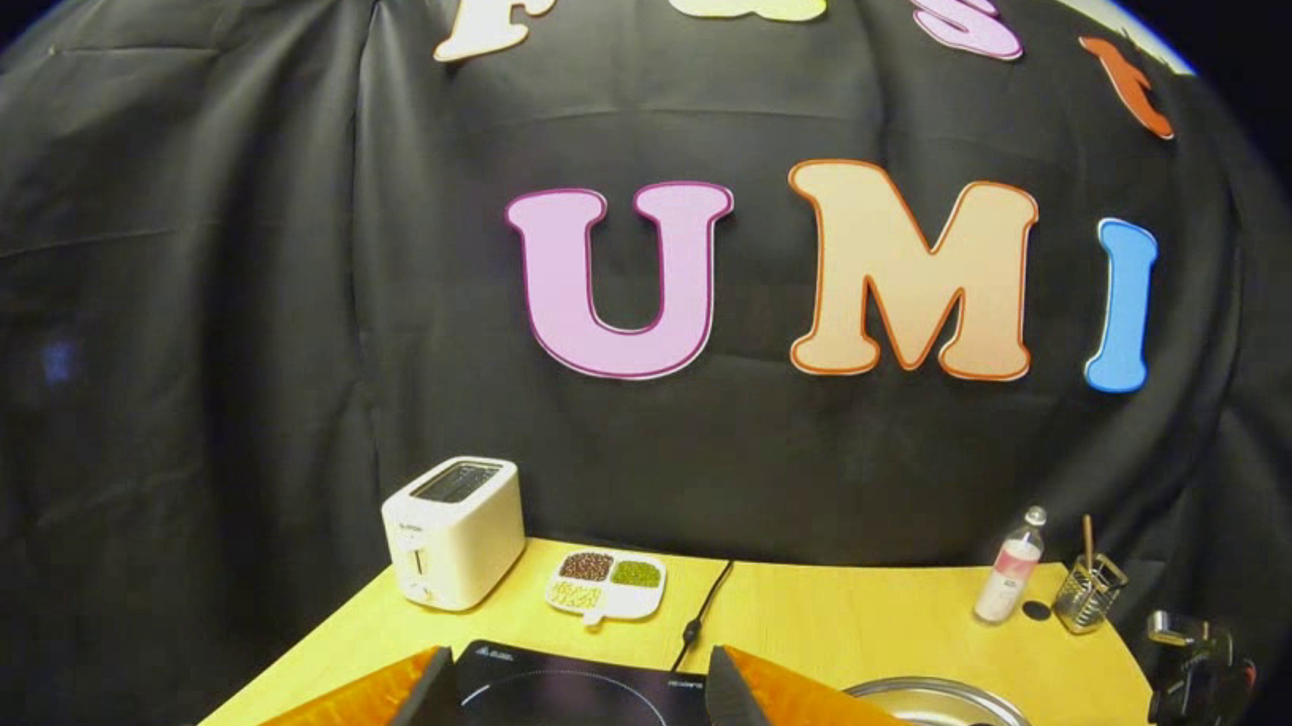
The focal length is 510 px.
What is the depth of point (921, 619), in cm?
51.9
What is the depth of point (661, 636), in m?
0.548
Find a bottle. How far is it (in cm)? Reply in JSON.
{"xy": [996, 596], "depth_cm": 45.6}
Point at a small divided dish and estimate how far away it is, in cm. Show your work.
Location: (607, 585)
Edges: (548, 581), (662, 596)
Span in the image = sqrt((662 - 548)^2 + (596 - 581)^2) = 115 px
Actual span ≈ 15.0 cm
Distance = focal length * actual span / span in the image = 510 * 15.0 / 115 = 66.5 cm
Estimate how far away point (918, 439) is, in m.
0.563
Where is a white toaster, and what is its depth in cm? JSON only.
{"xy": [452, 514], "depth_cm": 54.7}
